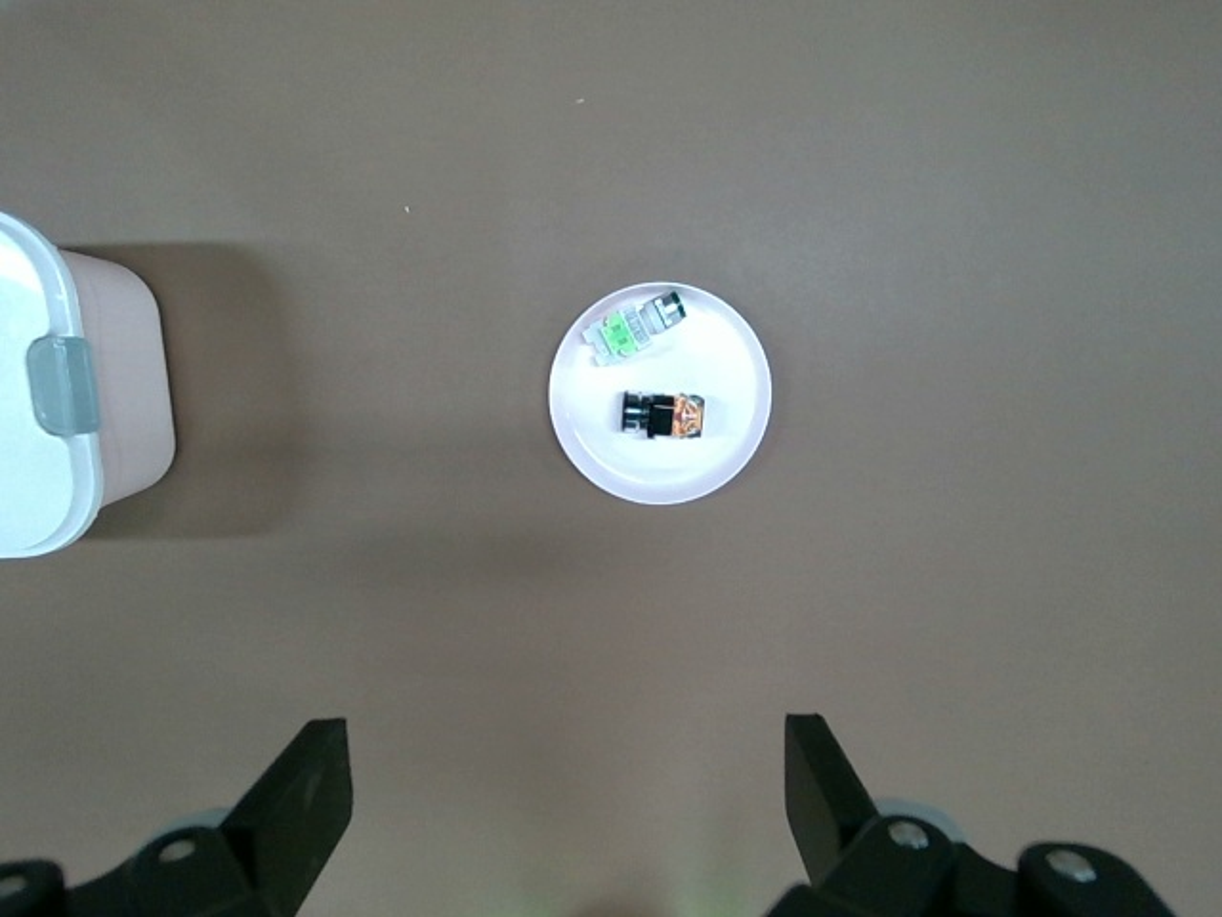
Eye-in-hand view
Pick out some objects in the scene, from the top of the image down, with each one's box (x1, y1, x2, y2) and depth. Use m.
- white plastic container: [0, 214, 176, 558]; 0.499 m
- white plate: [550, 283, 771, 504]; 0.623 m

